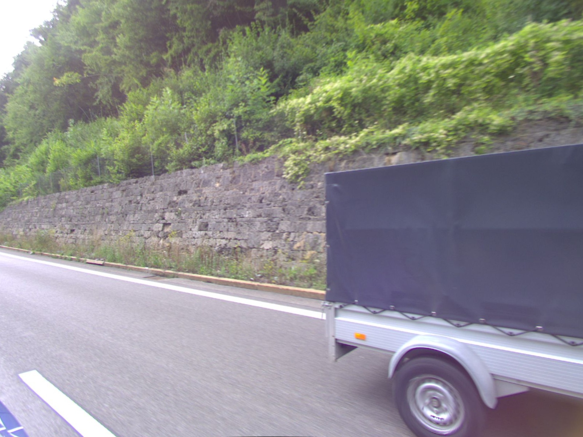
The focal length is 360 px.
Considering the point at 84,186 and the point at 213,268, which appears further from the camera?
the point at 84,186

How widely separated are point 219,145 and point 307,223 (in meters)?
8.82

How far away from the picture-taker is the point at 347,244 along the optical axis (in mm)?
2957

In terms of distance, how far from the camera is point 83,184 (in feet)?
62.3

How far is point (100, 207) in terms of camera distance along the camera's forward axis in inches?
638

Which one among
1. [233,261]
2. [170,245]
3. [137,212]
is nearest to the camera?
[233,261]

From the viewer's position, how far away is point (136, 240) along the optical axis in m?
13.3

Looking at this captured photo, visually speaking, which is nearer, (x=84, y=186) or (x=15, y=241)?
(x=84, y=186)

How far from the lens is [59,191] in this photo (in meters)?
24.1

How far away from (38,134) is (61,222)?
127ft

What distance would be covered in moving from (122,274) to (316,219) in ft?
30.3

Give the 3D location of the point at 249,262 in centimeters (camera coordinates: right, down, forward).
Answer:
(-109, 111, 930)

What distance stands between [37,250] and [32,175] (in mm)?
12338

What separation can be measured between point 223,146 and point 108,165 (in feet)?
30.4

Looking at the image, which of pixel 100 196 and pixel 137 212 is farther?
pixel 100 196

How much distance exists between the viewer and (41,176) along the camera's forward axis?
79.6ft

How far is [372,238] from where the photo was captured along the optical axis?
278 cm

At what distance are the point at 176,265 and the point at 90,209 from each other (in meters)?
9.40

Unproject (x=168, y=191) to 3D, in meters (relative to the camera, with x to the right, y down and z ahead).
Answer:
(-4.38, -0.92, 12.72)

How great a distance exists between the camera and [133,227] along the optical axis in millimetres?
13672

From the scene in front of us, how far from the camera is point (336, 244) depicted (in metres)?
3.02

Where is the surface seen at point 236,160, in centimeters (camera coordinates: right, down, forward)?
(-175, -179, 1155)

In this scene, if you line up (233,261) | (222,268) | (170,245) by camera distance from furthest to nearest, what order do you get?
1. (170,245)
2. (222,268)
3. (233,261)
